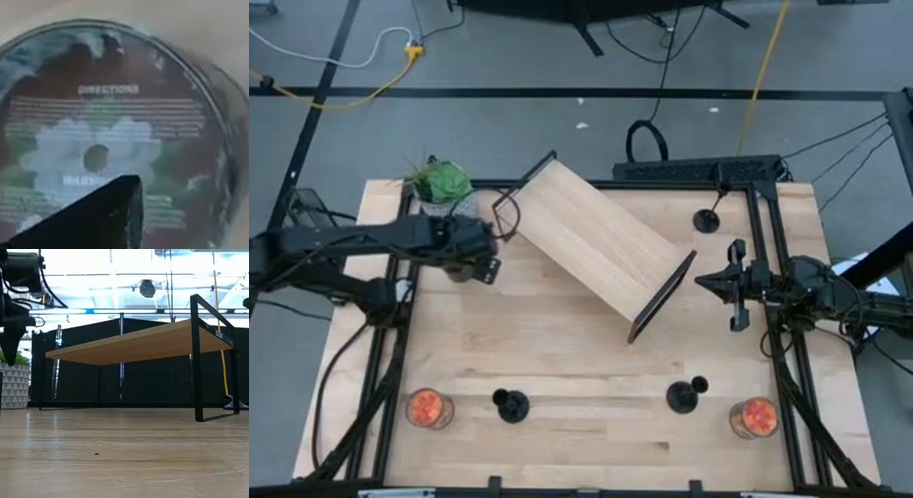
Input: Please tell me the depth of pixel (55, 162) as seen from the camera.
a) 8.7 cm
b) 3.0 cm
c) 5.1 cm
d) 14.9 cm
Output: d
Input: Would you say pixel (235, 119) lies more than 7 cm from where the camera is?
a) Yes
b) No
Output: a
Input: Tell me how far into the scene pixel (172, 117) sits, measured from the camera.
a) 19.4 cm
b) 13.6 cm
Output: b
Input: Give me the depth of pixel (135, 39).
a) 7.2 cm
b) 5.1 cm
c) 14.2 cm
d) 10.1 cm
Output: c
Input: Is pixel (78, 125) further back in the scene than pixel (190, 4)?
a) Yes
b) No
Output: b
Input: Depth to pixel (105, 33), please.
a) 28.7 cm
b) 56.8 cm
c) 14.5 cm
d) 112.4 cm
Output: c
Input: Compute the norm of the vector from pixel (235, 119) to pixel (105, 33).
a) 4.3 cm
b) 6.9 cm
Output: a
